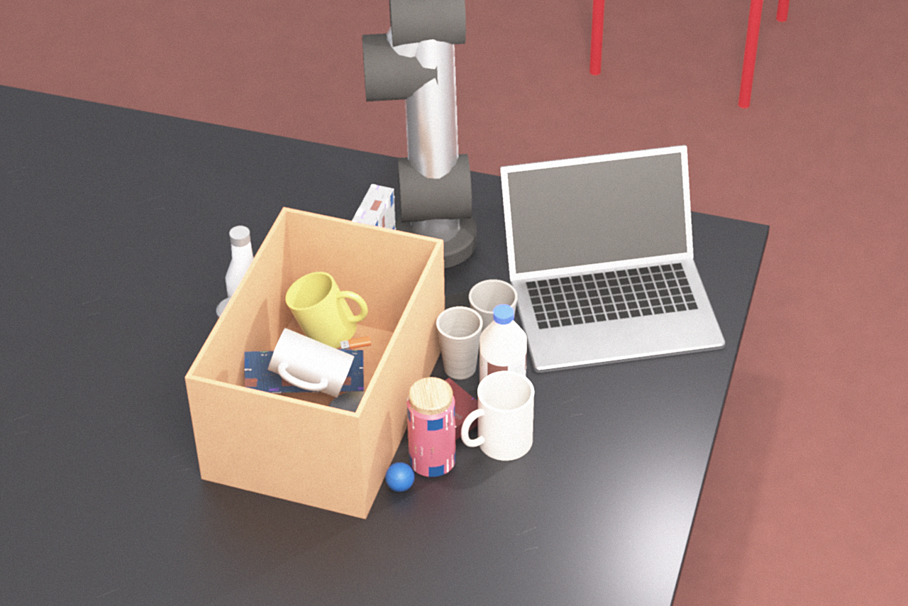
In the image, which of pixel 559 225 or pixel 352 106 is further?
pixel 352 106

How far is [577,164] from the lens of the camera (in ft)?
9.858

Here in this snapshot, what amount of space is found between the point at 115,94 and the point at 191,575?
216.9 centimetres

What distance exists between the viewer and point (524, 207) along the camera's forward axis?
3010 millimetres

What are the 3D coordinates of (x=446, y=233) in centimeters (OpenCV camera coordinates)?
(-1.2, -11.6, 306.0)

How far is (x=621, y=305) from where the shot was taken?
2990 millimetres

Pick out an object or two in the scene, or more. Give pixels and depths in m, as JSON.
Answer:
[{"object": "cup", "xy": [460, 340], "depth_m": 2.820}]

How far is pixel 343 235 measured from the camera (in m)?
2.849

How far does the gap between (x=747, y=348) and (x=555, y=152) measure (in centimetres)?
75.4

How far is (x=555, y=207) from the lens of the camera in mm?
3017

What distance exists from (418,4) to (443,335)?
51.5 cm

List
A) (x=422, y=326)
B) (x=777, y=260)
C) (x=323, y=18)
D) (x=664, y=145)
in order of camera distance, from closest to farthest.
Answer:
1. (x=422, y=326)
2. (x=777, y=260)
3. (x=664, y=145)
4. (x=323, y=18)

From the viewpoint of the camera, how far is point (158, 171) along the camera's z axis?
326.5 centimetres

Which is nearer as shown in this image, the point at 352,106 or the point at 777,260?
the point at 777,260

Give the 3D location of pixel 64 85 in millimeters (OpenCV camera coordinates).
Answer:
(-967, -539, 4569)

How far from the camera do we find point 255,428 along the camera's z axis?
2.629m

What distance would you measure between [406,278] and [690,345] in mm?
464

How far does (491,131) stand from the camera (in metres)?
4.422
